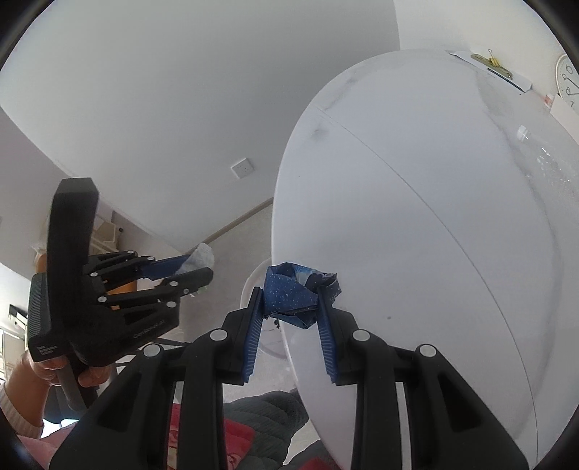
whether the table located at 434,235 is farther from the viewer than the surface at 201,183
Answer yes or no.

no

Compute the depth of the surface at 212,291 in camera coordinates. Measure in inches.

46.8

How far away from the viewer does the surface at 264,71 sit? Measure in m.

0.691

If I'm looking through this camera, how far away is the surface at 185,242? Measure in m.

1.265

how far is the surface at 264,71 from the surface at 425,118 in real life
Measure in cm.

67.3

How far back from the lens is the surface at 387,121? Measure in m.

0.330

